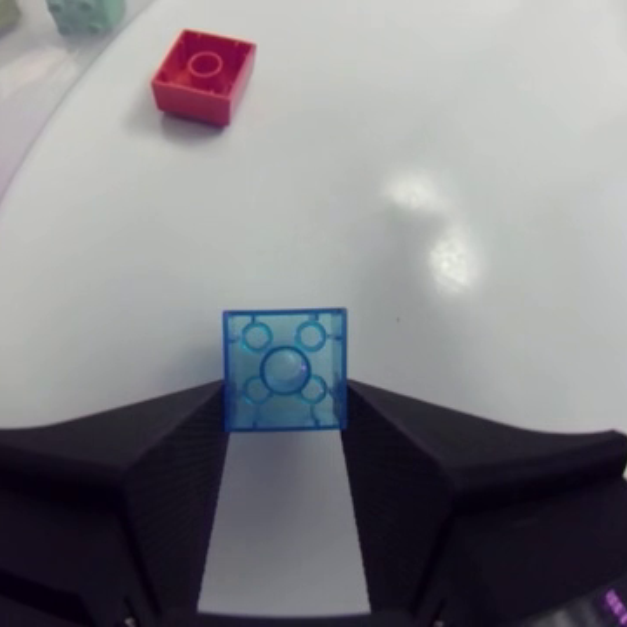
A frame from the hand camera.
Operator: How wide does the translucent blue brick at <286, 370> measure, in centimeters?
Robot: 3.2cm
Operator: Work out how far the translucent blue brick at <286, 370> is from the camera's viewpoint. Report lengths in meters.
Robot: 0.103m
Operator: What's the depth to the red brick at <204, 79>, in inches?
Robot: 5.2in
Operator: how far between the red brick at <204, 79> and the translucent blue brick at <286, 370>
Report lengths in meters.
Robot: 0.109m
